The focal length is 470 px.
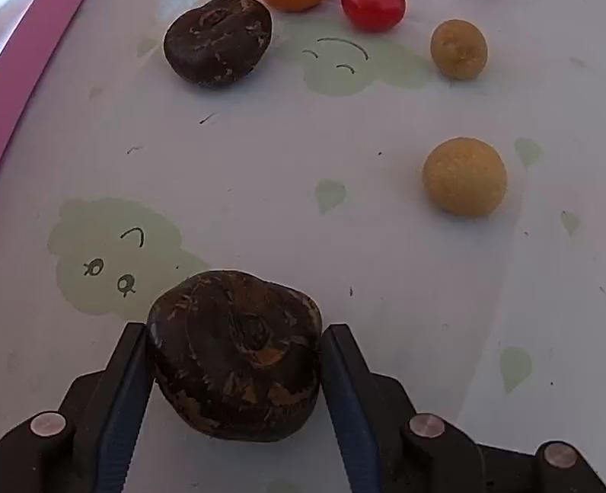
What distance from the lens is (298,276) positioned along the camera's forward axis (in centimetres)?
14.7

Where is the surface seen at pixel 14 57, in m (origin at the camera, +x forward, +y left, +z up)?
(0.170, 0.129, 0.085)

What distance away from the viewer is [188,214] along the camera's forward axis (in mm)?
160

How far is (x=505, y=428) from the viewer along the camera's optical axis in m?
0.122

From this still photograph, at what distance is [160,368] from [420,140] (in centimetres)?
11.7

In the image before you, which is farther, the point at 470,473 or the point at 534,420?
the point at 534,420

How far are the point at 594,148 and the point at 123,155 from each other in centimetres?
18.7

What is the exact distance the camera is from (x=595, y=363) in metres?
0.126

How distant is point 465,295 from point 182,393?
8.8 cm

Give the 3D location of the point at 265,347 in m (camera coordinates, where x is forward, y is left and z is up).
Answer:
(0.111, 0.009, -0.024)

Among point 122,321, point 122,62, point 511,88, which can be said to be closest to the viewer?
point 122,321

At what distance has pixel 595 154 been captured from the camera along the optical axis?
0.506 feet

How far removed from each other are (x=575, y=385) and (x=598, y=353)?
0.045 ft

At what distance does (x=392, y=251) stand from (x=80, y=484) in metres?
0.112

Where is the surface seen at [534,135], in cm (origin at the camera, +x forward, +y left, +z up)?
(16.0, -9.0, 4.0)

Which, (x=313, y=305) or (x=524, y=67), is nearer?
(x=313, y=305)

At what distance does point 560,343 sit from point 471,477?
0.267 ft

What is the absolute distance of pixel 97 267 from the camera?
15.4 centimetres

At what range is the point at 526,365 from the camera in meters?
0.129

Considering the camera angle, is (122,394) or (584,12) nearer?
(122,394)

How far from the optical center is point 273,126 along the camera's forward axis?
0.565 ft

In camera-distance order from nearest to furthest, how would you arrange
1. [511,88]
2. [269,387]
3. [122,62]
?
[269,387], [511,88], [122,62]

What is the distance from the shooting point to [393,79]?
6.94 inches
